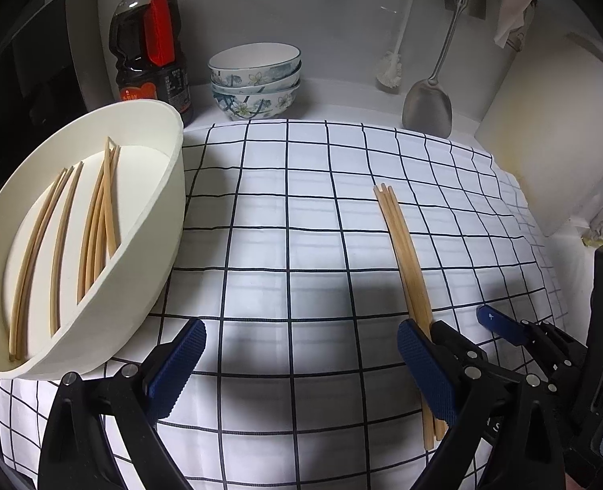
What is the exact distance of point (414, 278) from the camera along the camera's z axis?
0.19 metres

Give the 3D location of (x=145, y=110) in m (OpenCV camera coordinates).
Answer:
(-0.161, -0.140, 0.188)

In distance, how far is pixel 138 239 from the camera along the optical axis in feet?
0.33

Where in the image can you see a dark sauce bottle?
[150, 53]

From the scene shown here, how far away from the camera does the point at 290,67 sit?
0.23m

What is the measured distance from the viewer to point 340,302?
7.01 inches

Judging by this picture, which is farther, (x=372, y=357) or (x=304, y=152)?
(x=304, y=152)

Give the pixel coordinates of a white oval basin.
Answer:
(158, 233)

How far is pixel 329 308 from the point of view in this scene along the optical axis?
0.17 m

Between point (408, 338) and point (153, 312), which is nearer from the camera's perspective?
point (408, 338)

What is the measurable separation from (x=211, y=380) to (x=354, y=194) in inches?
8.26

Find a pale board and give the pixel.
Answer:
[550,145]

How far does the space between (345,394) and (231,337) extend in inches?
3.41

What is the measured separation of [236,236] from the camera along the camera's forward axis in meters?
0.20

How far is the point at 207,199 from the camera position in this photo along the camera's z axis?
21.9 centimetres

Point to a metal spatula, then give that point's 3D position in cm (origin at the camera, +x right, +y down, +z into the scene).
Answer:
[428, 105], at (18.5, -20.6, 28.2)

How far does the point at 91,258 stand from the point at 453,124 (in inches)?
23.78

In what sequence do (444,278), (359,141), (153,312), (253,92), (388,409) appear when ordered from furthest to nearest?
(359,141) > (253,92) > (444,278) > (153,312) > (388,409)

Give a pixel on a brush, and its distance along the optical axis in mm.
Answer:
[390, 69], 303 mm

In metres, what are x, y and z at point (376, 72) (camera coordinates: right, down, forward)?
(0.124, -0.288, 0.320)

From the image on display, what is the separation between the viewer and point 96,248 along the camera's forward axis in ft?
0.47

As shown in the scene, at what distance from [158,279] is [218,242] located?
6.4 cm
